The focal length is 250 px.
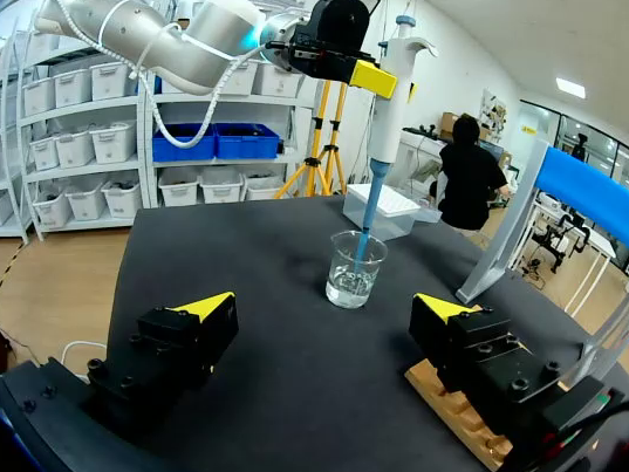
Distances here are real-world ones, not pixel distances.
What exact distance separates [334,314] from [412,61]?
0.941ft

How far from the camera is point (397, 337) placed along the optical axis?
0.270 meters

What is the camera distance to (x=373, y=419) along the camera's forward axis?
0.180 m

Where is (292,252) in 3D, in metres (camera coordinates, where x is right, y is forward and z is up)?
(-0.035, 0.392, -0.026)

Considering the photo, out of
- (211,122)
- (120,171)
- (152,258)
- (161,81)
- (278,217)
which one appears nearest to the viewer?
(152,258)

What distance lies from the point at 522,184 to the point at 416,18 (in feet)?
9.804

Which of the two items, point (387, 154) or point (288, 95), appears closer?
point (387, 154)

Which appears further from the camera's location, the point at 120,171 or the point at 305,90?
the point at 305,90

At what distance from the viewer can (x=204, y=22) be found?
0.727 feet

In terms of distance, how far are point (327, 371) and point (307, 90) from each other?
2120mm

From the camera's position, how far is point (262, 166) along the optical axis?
6.712 ft

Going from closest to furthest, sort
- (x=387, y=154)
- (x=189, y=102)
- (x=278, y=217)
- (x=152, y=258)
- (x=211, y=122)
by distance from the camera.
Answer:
1. (x=387, y=154)
2. (x=152, y=258)
3. (x=278, y=217)
4. (x=189, y=102)
5. (x=211, y=122)

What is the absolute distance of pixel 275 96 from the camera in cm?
141.6

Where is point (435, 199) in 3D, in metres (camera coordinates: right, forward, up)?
(0.896, 1.669, 0.256)

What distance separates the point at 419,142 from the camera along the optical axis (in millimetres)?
2002

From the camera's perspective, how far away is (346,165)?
2550 millimetres

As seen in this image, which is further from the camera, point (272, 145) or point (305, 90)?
point (305, 90)

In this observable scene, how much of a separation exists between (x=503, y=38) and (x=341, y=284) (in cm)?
396.0

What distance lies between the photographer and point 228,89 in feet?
3.990

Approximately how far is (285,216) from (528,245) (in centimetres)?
330.5

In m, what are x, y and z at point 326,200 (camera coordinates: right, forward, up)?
(0.028, 0.582, 0.083)

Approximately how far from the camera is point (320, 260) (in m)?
0.384

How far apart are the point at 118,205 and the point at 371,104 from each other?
2481 millimetres
